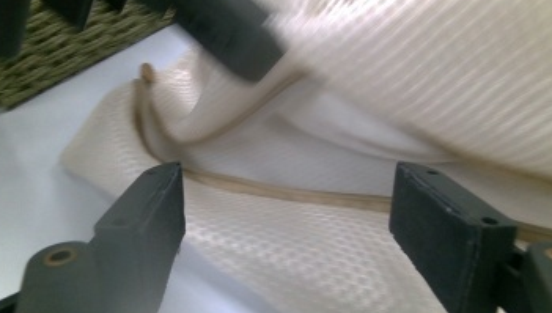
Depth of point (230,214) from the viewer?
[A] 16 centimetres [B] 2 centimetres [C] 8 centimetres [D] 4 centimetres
[A] 16 centimetres
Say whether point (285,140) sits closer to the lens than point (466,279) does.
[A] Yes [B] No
[B] No
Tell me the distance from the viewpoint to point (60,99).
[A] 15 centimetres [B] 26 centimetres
[B] 26 centimetres
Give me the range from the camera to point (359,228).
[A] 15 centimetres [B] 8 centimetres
[A] 15 centimetres
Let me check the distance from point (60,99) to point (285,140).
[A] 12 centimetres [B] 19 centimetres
[B] 19 centimetres
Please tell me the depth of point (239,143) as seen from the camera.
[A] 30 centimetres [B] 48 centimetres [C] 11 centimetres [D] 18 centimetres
[D] 18 centimetres
